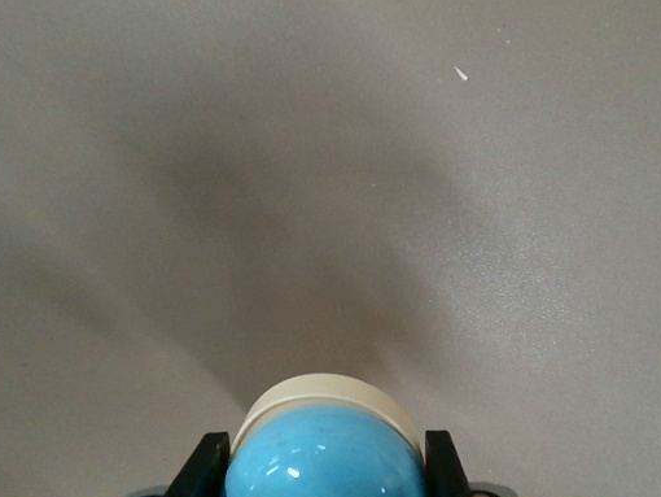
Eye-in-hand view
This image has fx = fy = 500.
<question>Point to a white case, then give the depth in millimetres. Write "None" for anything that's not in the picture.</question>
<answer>None</answer>
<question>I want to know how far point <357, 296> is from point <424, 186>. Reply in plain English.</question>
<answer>Around 52 mm, point to point.</answer>
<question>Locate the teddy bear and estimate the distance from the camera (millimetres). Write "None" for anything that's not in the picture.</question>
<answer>None</answer>
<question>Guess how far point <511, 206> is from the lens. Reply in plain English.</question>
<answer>About 195 mm.</answer>
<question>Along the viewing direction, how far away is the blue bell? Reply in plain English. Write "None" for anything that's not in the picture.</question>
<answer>The camera is 120 mm from the blue bell.</answer>
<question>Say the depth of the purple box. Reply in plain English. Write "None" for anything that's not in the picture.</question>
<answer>None</answer>
